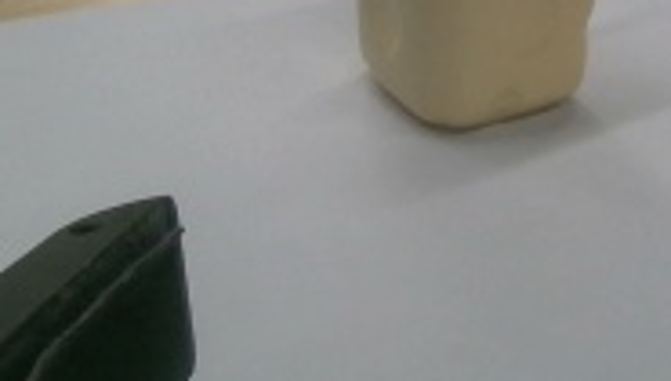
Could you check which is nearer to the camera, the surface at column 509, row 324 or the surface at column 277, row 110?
It's the surface at column 509, row 324.
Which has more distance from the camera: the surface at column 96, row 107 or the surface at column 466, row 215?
the surface at column 96, row 107
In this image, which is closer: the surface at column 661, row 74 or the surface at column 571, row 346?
The surface at column 571, row 346, by the look of it.
